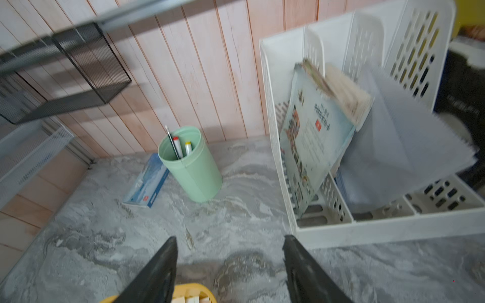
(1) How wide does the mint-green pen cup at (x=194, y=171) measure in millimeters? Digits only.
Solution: 96
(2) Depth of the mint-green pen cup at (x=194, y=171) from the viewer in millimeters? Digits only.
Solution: 376
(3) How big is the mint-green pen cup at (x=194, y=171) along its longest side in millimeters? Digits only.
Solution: 188
